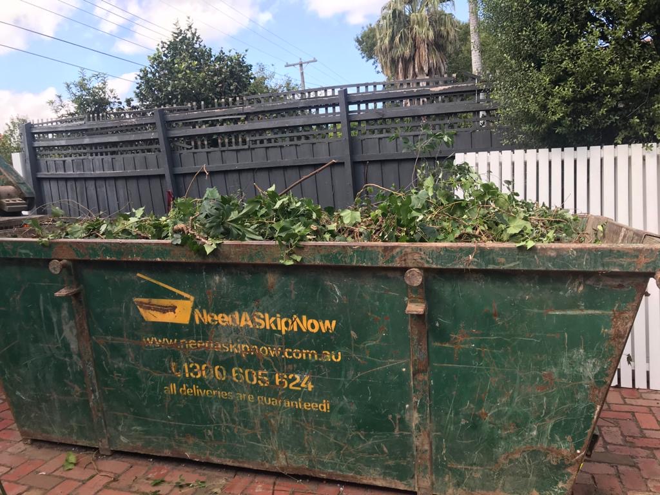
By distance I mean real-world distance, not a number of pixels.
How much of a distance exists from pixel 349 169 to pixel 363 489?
166 inches

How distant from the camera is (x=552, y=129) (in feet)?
14.1

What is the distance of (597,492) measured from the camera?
2.61 m

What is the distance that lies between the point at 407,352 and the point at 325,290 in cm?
48

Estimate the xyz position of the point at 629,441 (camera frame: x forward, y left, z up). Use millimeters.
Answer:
(3137, -1876, -1214)

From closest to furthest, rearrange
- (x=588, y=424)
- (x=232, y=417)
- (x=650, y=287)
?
(x=588, y=424), (x=232, y=417), (x=650, y=287)

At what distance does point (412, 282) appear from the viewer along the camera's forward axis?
7.14ft

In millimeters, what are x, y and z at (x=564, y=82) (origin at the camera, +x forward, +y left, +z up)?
(3930, -1839, 1293)

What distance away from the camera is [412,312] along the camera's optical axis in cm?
216

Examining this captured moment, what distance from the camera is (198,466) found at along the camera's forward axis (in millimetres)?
2881

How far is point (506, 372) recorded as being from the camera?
86.8 inches

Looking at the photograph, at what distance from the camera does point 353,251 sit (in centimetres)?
225

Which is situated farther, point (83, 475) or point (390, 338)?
point (83, 475)

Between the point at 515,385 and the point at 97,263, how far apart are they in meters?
2.22

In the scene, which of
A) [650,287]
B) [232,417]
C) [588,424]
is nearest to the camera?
[588,424]

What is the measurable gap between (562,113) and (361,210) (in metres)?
2.06

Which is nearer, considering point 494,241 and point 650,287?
point 494,241

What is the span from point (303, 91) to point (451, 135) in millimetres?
2845

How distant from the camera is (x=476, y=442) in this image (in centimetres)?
230

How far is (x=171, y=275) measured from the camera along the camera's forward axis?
102 inches

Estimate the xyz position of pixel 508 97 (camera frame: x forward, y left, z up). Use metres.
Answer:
(4.43, -1.58, 1.33)

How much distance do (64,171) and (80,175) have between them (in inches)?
15.4
